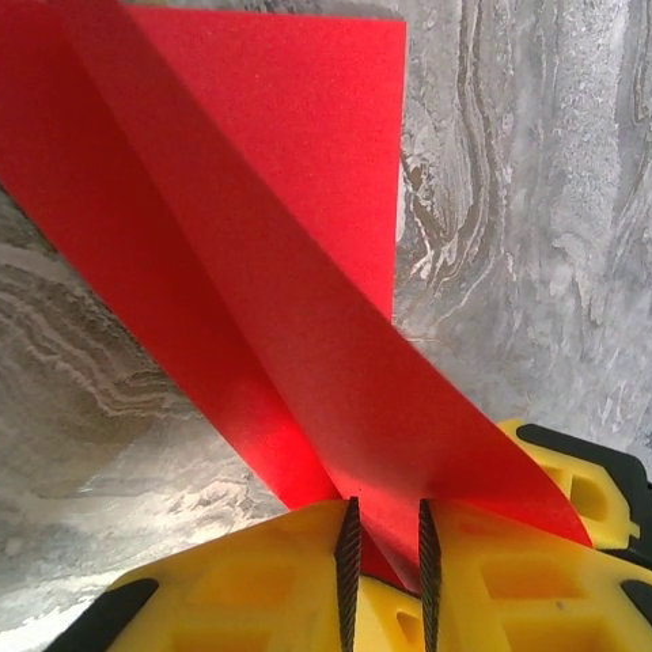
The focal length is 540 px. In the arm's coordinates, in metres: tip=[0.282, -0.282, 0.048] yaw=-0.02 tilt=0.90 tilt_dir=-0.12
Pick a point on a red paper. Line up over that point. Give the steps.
Red paper: pixel (194, 277)
Going straight down, the gripper lands at: (276, 453)
Error right in the image ~ -0.009 m
Error up in the image ~ 0.042 m
Image right, in the arm's axes = (cos(yaw), sin(yaw)) = (cos(-0.02), sin(-0.02)) = (1.000, -0.020)
Image up, in the arm's axes = (-sin(yaw), cos(yaw)) = (0.020, 1.000)
Move = error right * image right + error up * image up = -0.009 * (1.000, -0.020) + 0.042 * (0.020, 1.000) = (-0.008, 0.042) m
Goal = tip + move = (0.282, -0.282) + (-0.008, 0.042) = (0.274, -0.240) m
Distance to move = sqrt((-0.008)**2 + 0.042**2) = 0.043 m
Lined up to begin with (within 0.02 m)? 0.043 >= 0.02, so no
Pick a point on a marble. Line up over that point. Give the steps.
Marble: pixel (579, 135)
Going straight down, the gripper lands at: (276, 453)
Error right in the image ~ 0.146 m
Error up in the image ~ 0.041 m
Image right, in the arm's axes = (cos(yaw), sin(yaw)) = (cos(-0.02), sin(-0.02)) = (1.000, -0.020)
Image up, in the arm's axes = (-sin(yaw), cos(yaw)) = (0.020, 1.000)
Move = error right * image right + error up * image up = 0.146 * (1.000, -0.020) + 0.041 * (0.020, 1.000) = (0.147, 0.038) m
Goal = tip + move = (0.282, -0.282) + (0.147, 0.038) = (0.429, -0.244) m
Distance to move = sqrt(0.147**2 + 0.038**2) = 0.152 m
Lined up to begin with (within 0.02 m)? 0.152 >= 0.02, so no
